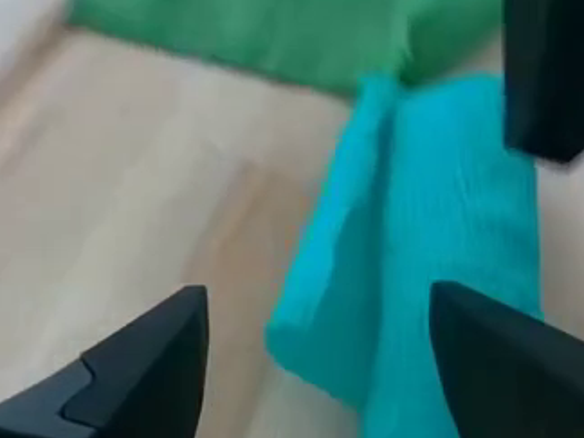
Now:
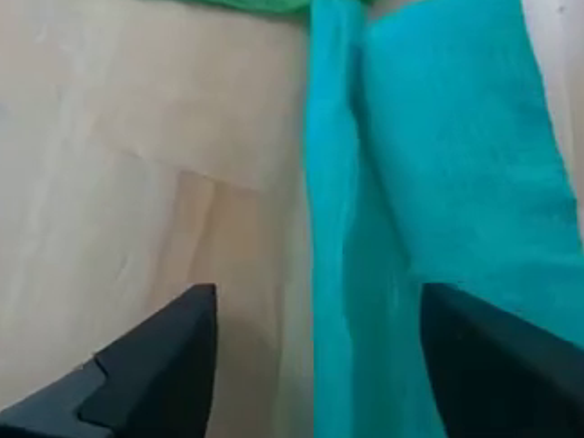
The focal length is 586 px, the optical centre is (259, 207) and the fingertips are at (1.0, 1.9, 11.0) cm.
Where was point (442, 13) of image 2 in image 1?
[453, 94]
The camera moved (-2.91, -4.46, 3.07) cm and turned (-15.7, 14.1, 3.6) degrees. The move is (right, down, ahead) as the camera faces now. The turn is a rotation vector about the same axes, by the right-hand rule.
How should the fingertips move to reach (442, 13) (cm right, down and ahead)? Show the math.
In image 1: (453, 94)
Lens distortion: small
With the camera's turn undone = (453, 94) rotated by (15.7, -14.1, -3.6) degrees = (300, -85)
Disparity in x = 300 - 442 = -142 px
Pixels from centre = 300 - 259 = 41 px
Depth = (focal length · move right - pixels from centre · move ahead) / disparity = (586 · (-2.91) - 41 · 3.07) / (-142) = (-1705.26 - 125.87) / (-142) = -1831.13 / (-142) = 12.9 cm
Right of the camera = (x - centre x) · depth / focal length = (442 - 259) · 12.9 / 586 = 4.0 cm
Down from the camera = (y - centre y) · depth / focal length = (13 - 207) · 12.9 / 586 = -4.3 cm
From the fingertips = (right, down, depth) - fingertips = (4.0, -4.3, 12.9) - (1.0, 1.9, 11.0) = (3.0, -6.2, 1.9) cm
Is that point where the fingertips would close? no
